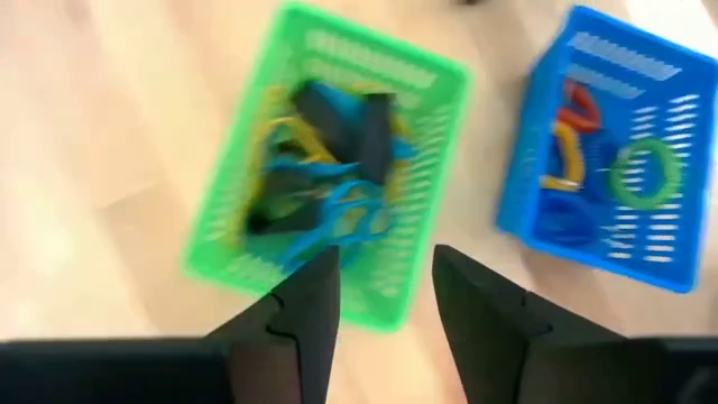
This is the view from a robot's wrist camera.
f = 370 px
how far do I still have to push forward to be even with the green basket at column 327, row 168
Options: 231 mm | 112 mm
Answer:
112 mm
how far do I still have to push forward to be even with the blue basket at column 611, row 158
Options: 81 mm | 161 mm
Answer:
161 mm
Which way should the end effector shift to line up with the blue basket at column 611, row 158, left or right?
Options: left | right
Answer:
right
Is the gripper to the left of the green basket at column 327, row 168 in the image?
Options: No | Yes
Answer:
No
